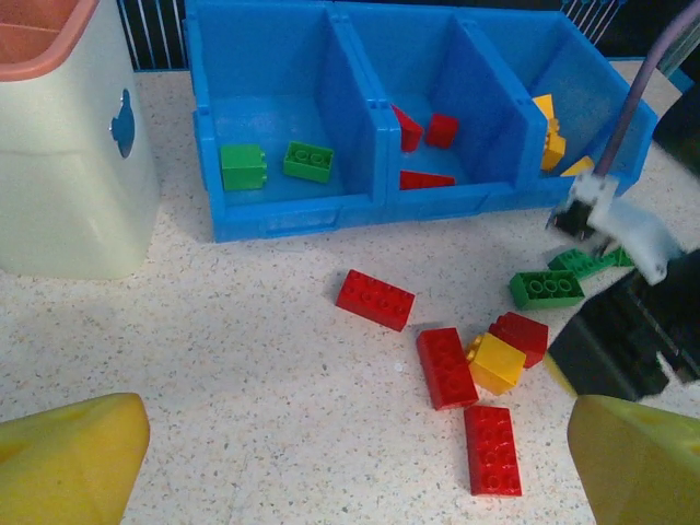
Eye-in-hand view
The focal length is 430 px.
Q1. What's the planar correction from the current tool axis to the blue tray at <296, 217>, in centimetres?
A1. left: 5.2 centimetres, down: 6.1 centimetres

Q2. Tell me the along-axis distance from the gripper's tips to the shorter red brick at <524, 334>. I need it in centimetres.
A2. 23.6 centimetres

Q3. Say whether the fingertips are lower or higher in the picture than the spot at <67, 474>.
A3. higher

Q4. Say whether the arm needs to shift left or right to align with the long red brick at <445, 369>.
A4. right

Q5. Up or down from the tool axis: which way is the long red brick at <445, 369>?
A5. down

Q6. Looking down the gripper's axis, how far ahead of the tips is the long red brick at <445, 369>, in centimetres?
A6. 20.4 centimetres

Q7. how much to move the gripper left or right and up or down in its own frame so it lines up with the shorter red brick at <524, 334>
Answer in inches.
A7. right: 5.8 inches, down: 5.9 inches

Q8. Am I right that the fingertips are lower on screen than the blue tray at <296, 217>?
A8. yes

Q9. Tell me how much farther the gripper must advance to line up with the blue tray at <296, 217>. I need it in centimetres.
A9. 27.9 centimetres

